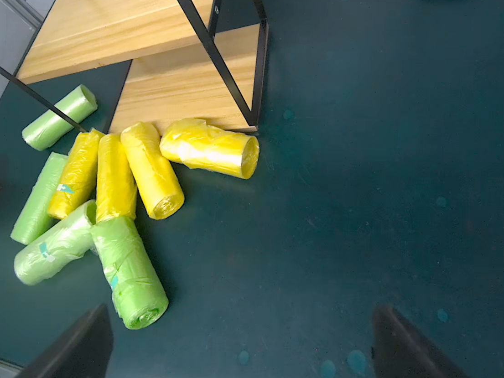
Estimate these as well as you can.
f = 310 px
> Left of the end effector or right of it, where's the light green roll at <139, 292>?
left
> Horizontal alignment with the outermost yellow roll at <203, 146> requires moving which way, left or right?
left
> For this image, determine the depth of the light green roll at <139, 292>. In cm, please. Digits only.
34.9
> Estimate how far from the lens the outermost yellow roll at <203, 146> is. In cm, please. Digits only.
40.7
